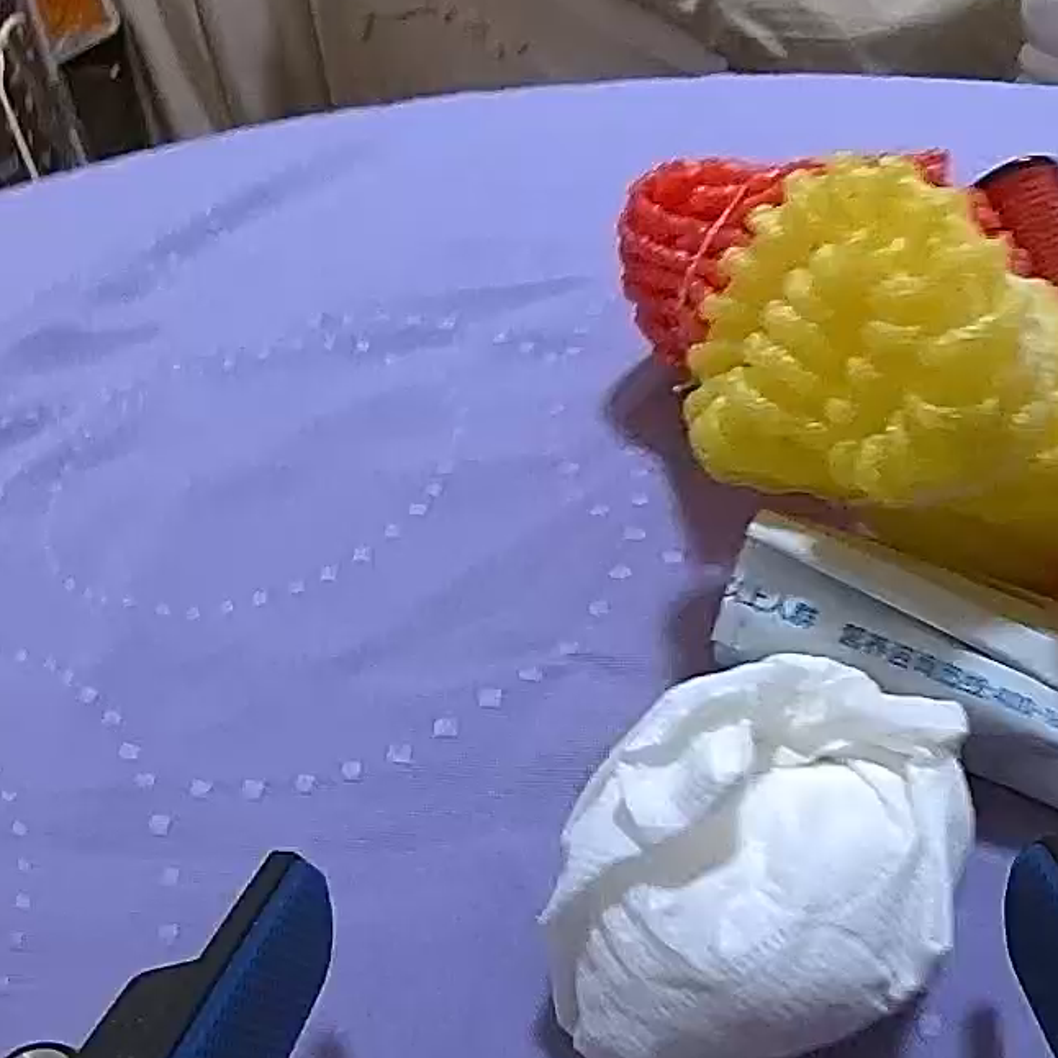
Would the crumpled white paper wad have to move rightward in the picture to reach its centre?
no

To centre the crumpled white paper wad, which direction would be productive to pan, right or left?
right

